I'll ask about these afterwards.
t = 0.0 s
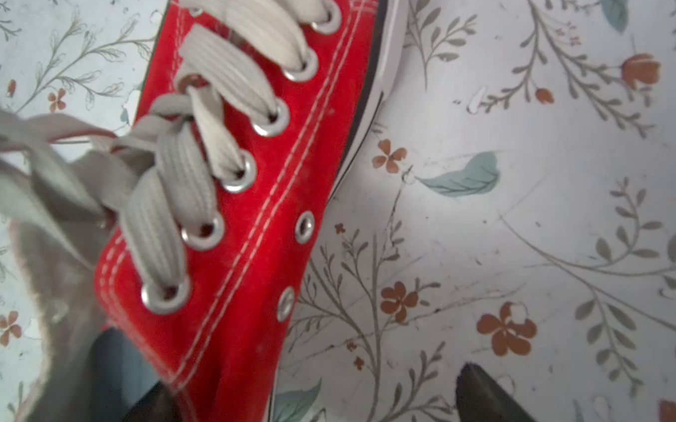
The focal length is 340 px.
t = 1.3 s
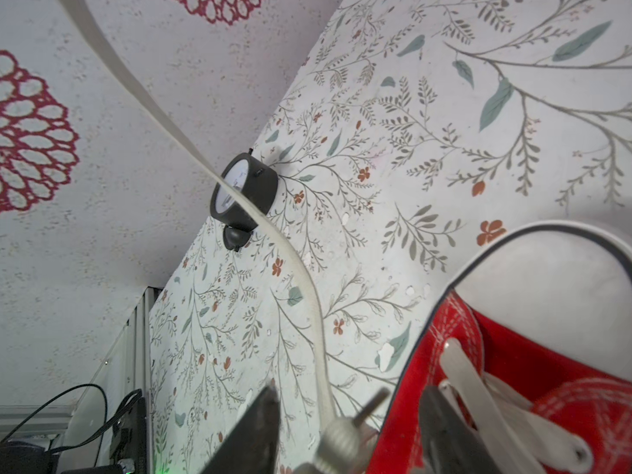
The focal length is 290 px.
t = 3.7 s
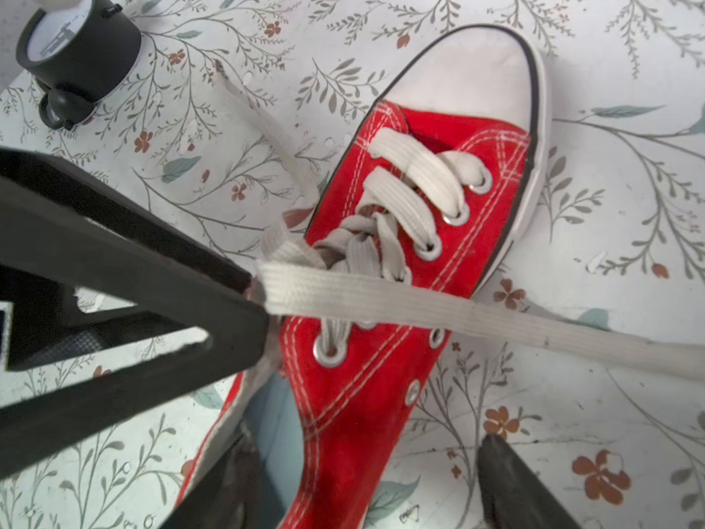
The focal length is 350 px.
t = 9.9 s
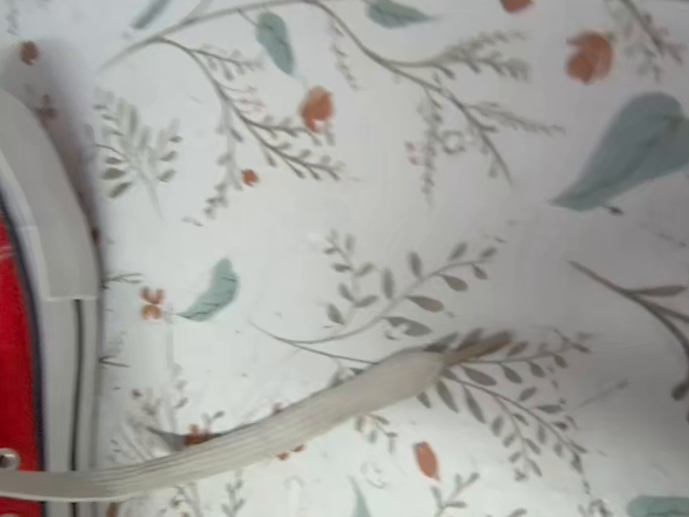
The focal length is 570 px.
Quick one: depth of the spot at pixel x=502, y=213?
15.1 centimetres
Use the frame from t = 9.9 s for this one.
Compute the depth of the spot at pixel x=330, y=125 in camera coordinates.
17.8 centimetres
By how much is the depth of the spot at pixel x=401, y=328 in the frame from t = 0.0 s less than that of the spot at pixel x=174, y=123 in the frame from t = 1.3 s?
36.5 centimetres
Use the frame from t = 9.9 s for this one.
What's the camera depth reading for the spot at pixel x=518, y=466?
14.2 centimetres
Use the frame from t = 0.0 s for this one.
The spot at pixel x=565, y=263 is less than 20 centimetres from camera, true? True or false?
True
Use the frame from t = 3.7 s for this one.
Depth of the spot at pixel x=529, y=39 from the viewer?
18.7 centimetres
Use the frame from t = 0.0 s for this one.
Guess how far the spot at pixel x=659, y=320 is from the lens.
10.8 centimetres
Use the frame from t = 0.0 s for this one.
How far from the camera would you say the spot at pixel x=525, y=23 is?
12.5 centimetres
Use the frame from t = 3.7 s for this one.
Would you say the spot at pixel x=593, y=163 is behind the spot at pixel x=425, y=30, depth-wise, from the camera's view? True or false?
False
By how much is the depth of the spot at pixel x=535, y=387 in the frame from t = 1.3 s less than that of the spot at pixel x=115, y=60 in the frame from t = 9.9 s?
13.0 centimetres
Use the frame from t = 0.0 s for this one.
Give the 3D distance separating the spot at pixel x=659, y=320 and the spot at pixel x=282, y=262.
11.8 centimetres
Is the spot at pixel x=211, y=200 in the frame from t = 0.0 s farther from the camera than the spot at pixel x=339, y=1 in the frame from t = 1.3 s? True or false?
False
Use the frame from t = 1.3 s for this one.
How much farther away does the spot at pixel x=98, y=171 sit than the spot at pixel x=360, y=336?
27.4 centimetres
